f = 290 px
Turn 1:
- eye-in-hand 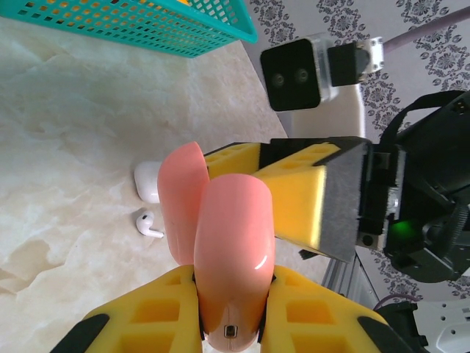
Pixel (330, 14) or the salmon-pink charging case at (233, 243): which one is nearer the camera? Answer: That would be the salmon-pink charging case at (233, 243).
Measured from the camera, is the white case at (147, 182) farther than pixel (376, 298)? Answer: no
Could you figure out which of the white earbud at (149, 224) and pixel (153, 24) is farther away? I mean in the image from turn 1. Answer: Pixel (153, 24) sits farther back.
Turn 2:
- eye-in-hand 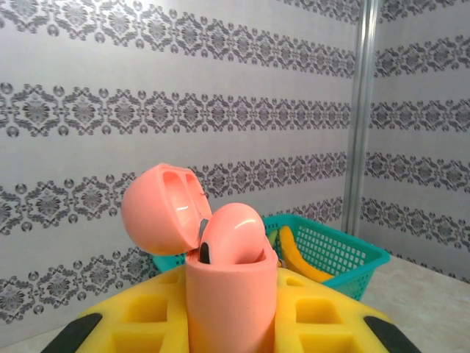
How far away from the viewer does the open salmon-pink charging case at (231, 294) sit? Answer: The depth is 2.3 inches.
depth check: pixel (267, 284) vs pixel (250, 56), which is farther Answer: I think pixel (250, 56).
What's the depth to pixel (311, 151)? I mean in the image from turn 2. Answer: About 29.2 inches.
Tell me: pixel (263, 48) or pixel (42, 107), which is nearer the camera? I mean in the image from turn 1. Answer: That's pixel (42, 107).
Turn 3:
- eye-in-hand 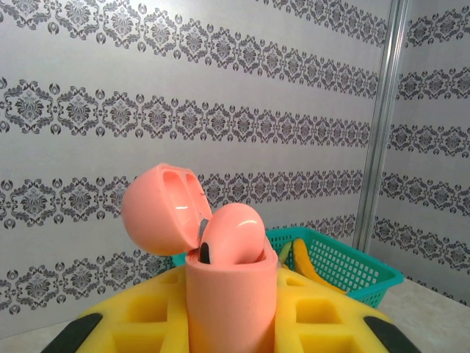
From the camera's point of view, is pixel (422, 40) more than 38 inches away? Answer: no
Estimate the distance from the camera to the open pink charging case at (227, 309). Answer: Approximately 2.3 inches.
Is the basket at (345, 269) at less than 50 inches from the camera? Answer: yes
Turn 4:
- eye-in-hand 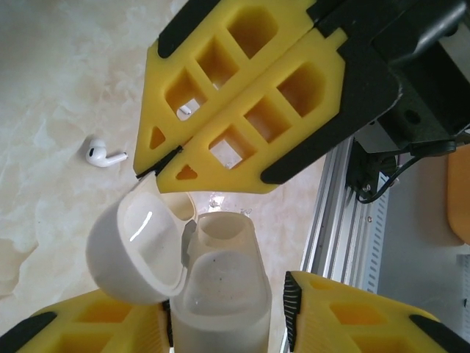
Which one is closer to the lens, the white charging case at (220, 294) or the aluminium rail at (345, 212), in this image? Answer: The white charging case is in front.
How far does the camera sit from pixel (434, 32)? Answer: I'd estimate 2.5 inches.
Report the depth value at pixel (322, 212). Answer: Roughly 15.6 inches.
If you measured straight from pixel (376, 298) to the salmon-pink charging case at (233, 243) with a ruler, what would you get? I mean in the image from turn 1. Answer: roughly 33.6 inches
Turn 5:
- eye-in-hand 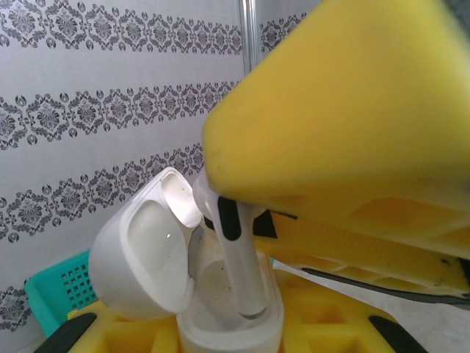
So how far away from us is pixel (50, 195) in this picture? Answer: Roughly 17.9 inches from the viewpoint.
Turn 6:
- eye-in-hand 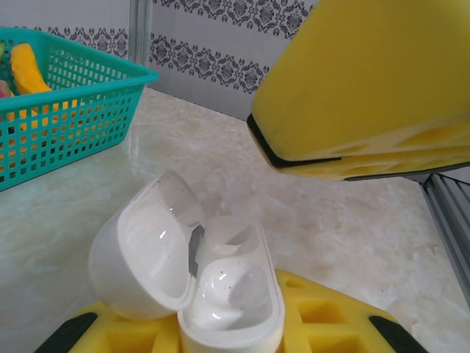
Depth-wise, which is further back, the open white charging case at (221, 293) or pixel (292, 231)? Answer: Pixel (292, 231) is further away.
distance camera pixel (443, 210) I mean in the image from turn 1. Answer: Somewhere near 8.4 inches.
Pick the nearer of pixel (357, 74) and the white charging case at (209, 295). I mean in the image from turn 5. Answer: pixel (357, 74)
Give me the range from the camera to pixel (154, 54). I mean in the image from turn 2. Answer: About 18.7 inches from the camera.
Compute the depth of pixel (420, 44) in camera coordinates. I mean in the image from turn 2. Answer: It's roughly 26.6 inches from the lens.
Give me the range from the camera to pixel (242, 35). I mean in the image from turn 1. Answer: About 15.5 inches from the camera.
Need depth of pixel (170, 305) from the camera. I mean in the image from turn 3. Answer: The camera is 2.6 inches from pixel (170, 305).
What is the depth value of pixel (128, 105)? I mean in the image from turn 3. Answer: Close to 18.1 inches.
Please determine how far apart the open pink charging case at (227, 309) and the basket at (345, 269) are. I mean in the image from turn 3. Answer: Approximately 23.3 inches.
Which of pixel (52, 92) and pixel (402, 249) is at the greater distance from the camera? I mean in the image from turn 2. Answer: Pixel (402, 249), by depth.
